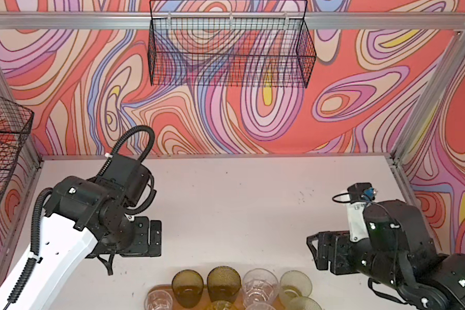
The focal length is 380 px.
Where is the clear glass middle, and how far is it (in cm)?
(258, 283), 90.5 cm
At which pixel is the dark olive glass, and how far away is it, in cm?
(223, 282), 90.7 cm
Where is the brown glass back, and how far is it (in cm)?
(188, 286), 90.3 cm
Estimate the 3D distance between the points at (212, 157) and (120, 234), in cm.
72.8
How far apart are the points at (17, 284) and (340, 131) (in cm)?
105.2
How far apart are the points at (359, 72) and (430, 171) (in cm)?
36.1
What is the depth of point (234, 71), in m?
1.06
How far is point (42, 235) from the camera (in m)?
0.46
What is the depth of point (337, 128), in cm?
119.7
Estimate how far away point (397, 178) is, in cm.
120.8
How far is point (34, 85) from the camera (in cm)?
106.1
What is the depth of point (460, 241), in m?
0.98
